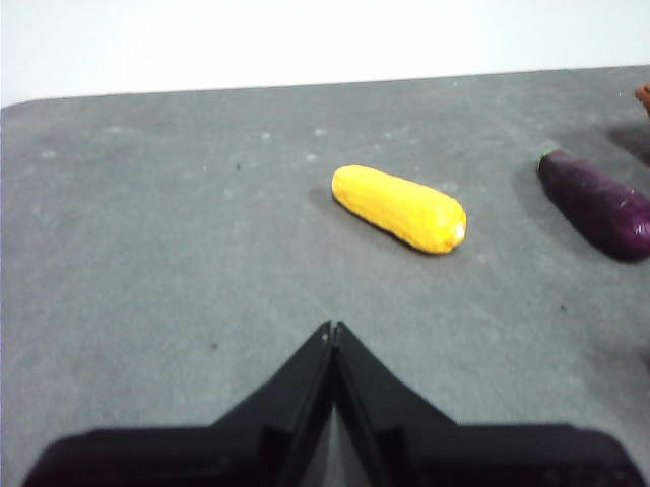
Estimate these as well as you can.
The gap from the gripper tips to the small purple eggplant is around 29.7 cm.
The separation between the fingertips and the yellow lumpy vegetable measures 22.6 cm.
